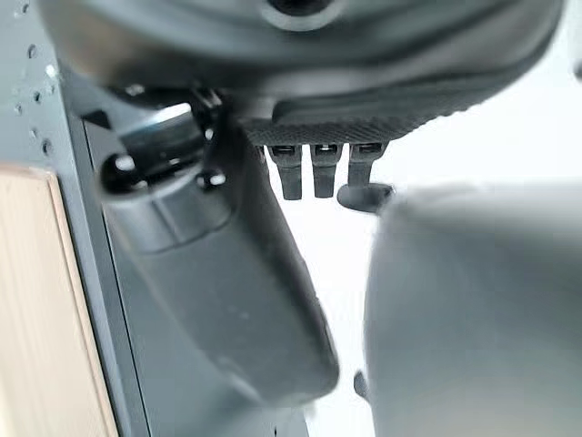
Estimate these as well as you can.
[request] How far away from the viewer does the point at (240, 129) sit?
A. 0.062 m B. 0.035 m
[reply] A
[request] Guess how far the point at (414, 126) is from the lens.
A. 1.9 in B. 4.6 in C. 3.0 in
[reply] C
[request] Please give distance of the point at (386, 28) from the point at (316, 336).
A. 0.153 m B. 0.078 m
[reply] B
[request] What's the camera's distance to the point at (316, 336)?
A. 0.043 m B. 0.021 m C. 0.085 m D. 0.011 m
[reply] C
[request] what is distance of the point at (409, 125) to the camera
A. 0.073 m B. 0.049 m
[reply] A
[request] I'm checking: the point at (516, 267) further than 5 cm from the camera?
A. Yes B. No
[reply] A
